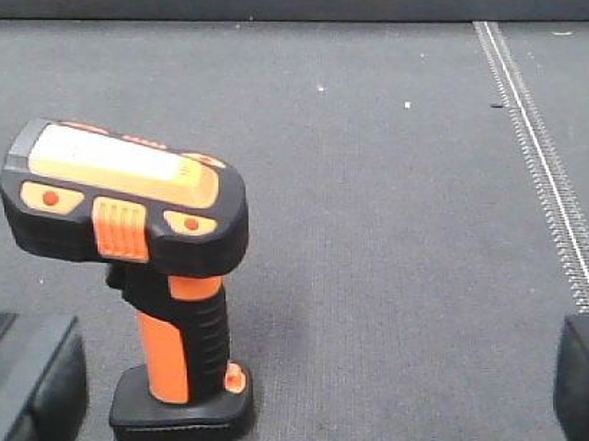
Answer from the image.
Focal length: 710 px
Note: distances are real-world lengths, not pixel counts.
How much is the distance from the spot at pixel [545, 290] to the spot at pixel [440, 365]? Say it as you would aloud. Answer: Ten centimetres.
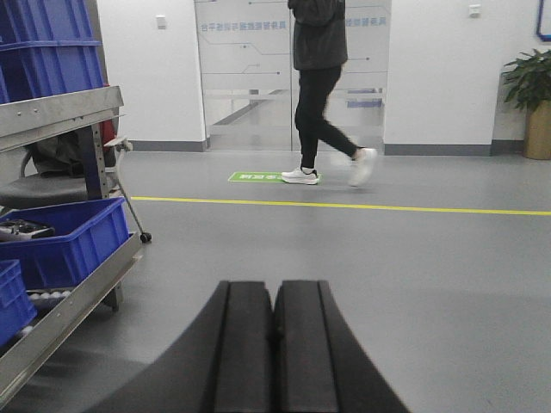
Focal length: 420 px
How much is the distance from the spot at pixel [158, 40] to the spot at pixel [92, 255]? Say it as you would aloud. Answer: Two hundred ninety centimetres.
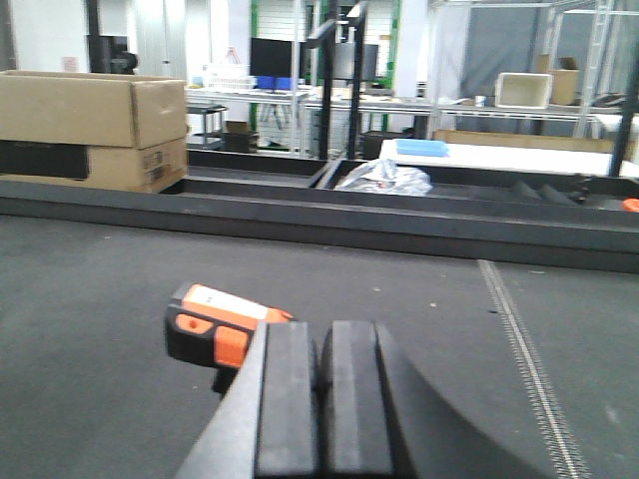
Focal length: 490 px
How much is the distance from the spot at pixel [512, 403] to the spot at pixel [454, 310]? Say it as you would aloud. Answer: Twenty-one centimetres.
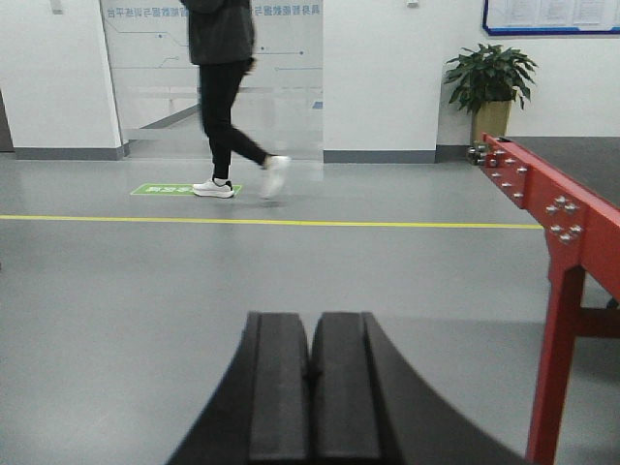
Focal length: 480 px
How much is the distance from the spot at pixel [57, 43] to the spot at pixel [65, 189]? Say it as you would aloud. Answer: One hundred twenty-seven centimetres.
